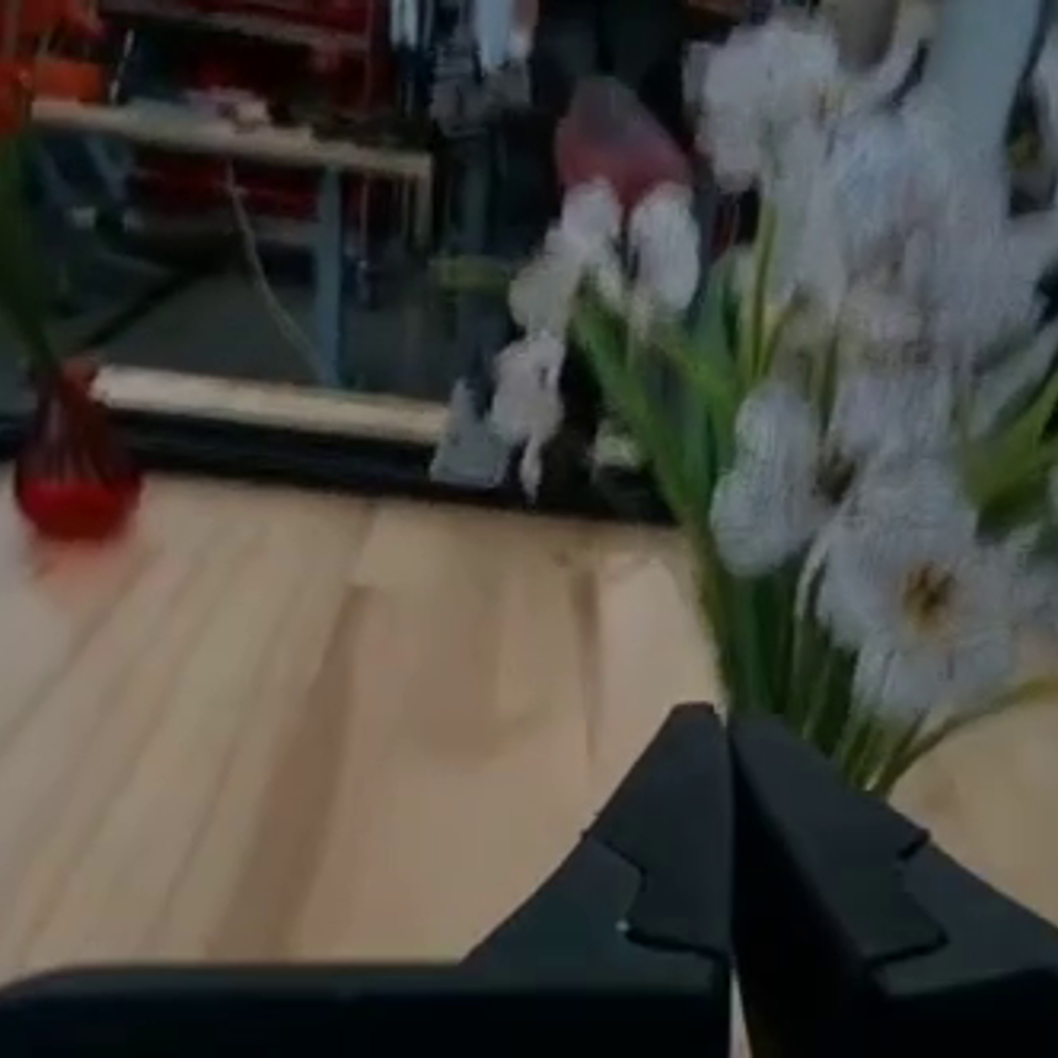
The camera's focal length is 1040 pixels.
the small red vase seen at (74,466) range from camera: 59.8 cm
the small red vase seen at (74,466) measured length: 9.4 cm
